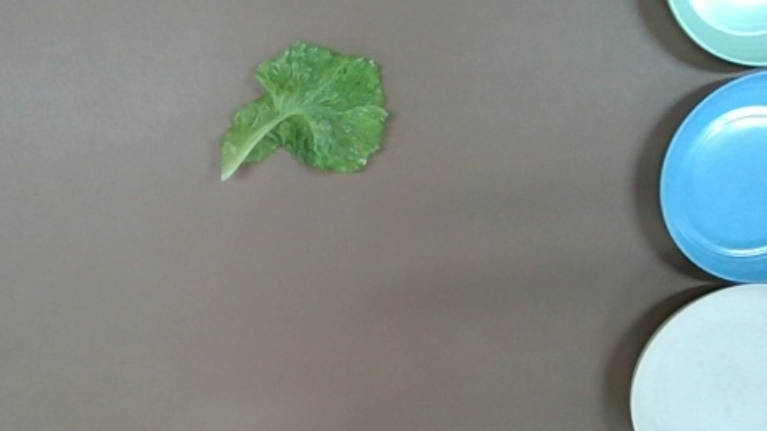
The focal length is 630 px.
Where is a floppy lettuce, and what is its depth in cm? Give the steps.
Location: (322, 112)
Endpoints: (238, 112), (384, 103)
Apparent size = sqrt((384 - 238)^2 + (112 - 103)^2) = 146 px
Real size ≈ 13.5 cm
Depth = focal length * real size / apparent size = 630 * 13.5 / 146 = 58.3 cm
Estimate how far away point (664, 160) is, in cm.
58.1
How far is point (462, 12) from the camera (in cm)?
57.1
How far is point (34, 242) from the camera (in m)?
0.615
